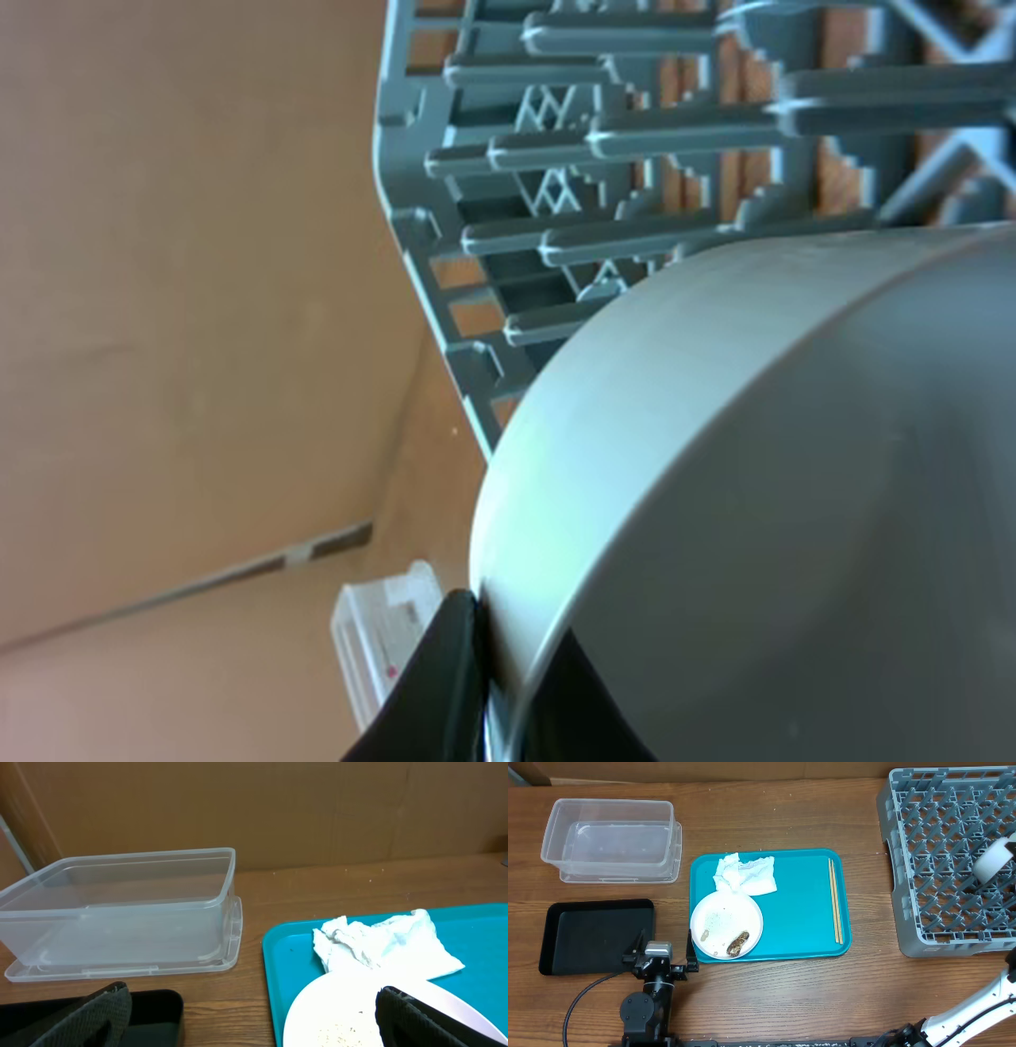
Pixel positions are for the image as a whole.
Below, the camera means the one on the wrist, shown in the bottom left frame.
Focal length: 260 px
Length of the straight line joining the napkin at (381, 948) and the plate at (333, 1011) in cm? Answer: They're about 10.7 cm apart.
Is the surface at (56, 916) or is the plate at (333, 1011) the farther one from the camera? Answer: The surface at (56, 916) is farther.
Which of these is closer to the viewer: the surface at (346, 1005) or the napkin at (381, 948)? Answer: The surface at (346, 1005) sits closer.
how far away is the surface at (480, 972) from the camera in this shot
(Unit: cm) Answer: 30.0 cm or so.
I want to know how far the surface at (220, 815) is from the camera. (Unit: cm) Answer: It's 55.3 cm away.
